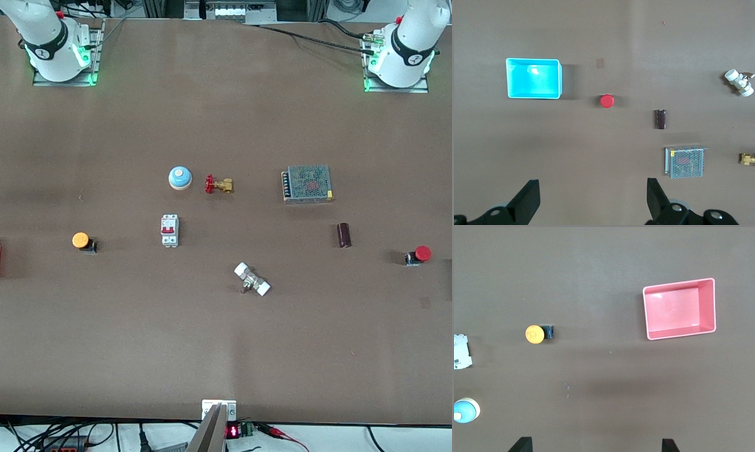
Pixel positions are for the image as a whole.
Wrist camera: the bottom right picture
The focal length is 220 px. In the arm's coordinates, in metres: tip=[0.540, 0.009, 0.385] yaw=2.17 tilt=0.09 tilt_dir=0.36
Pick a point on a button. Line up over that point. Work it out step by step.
Button: at (534, 333)
Going straight down, the gripper lands at: (611, 355)
Gap right in the image: about -0.159 m
Gap up in the image: about 0.060 m
Image right, in the arm's axes = (cos(yaw), sin(yaw)) = (cos(2.17), sin(2.17)) = (-0.564, 0.826)
Image up, in the arm's axes = (-sin(yaw), cos(yaw)) = (-0.826, -0.564)
Move = gap right * image right + gap up * image up = -0.159 * (-0.564, 0.826) + 0.060 * (-0.826, -0.564) = (0.040, -0.165) m
New position = tip + move = (0.540, 0.009) + (0.040, -0.165) = (0.580, -0.156) m
Length of the move = sqrt(0.040^2 + (-0.165)^2) = 0.170 m
Lined up before the move (within 0.02 m)? 0.170 >= 0.02, so no
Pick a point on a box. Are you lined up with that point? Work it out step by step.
Box: at (681, 332)
Going straight down, the gripper lands at: (611, 355)
Gap right in the image: about 0.159 m
Gap up in the image: about 0.057 m
Image right, in the arm's axes = (cos(yaw), sin(yaw)) = (cos(2.17), sin(2.17)) = (-0.564, 0.826)
Image up, in the arm's axes = (-sin(yaw), cos(yaw)) = (-0.826, -0.564)
Move = gap right * image right + gap up * image up = 0.159 * (-0.564, 0.826) + 0.057 * (-0.826, -0.564) = (-0.137, 0.099) m
New position = tip + move = (0.540, 0.009) + (-0.137, 0.099) = (0.403, 0.108) m
Length of the move = sqrt((-0.137)^2 + 0.099^2) = 0.169 m
Lined up (within 0.02 m)? 0.169 >= 0.02, so no
